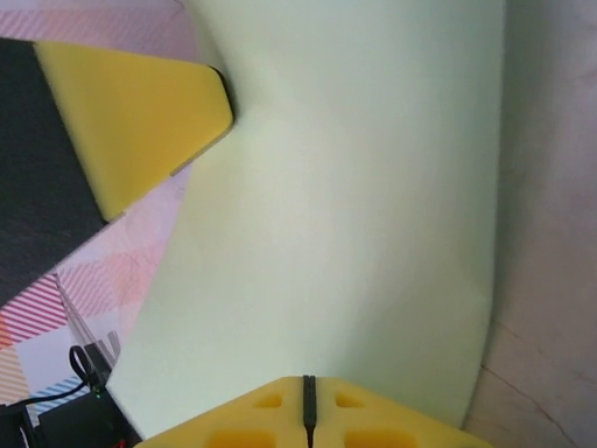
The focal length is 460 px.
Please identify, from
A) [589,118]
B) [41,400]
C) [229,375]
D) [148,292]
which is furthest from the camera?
[41,400]

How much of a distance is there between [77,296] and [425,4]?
0.511 metres

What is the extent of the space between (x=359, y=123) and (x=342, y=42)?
14 millimetres

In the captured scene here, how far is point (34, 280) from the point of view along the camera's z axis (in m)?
0.091

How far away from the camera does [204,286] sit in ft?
0.538

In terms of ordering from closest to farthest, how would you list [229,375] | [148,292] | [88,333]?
[229,375] → [148,292] → [88,333]

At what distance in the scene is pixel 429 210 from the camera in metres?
0.072

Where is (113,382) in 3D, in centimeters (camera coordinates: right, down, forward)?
(-17.5, 15.0, 43.1)

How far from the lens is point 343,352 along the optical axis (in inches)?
3.96

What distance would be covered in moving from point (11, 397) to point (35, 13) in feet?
1.956

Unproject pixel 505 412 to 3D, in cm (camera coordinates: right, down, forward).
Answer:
(3.3, 3.0, 7.1)

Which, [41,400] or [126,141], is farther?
[41,400]

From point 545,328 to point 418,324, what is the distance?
2.3 cm

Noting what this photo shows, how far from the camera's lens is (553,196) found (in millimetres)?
56

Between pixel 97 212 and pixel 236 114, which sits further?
pixel 236 114

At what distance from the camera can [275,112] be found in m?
0.100

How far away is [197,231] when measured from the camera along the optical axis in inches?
6.11

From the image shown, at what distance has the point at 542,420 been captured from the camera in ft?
0.215

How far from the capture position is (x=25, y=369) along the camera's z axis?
2.179 feet

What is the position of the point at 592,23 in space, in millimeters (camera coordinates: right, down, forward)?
(31, -21, 48)

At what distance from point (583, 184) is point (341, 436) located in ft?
0.155

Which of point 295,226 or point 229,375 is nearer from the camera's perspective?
point 295,226

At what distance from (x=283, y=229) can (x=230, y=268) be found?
1.51 inches
